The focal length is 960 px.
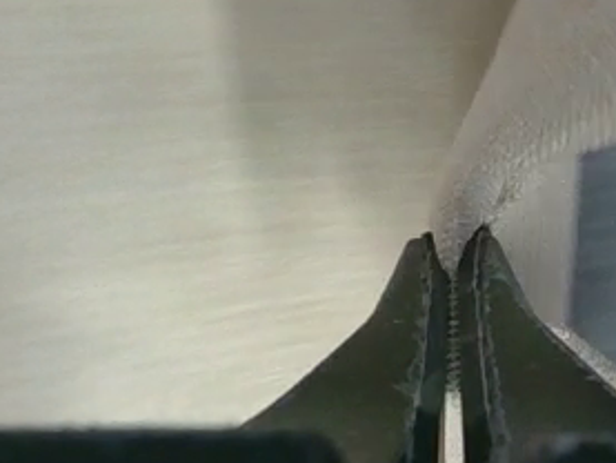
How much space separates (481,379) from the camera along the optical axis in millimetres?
91

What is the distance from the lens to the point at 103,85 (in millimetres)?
156

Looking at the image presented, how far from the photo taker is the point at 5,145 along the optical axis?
157 millimetres

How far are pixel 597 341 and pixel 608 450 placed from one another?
0.200 meters

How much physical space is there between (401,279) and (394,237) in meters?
0.066

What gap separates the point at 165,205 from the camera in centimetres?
17.0

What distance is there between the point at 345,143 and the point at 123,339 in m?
0.053

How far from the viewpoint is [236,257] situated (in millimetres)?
180

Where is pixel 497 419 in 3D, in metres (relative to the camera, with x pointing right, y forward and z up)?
(0.016, 0.080, -0.016)

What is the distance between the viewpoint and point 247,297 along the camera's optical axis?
18.5 cm

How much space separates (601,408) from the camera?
0.082 meters

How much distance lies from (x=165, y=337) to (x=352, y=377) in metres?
0.097

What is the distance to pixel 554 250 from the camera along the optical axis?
0.203 metres

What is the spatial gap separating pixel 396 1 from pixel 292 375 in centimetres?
7.9

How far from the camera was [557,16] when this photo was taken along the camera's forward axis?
16.7cm

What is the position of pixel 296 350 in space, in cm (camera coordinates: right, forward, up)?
(-0.1, 19.6, -2.3)

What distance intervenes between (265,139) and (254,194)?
1.1cm

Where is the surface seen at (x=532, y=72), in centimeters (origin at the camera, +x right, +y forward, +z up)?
(4.1, 17.0, 2.9)
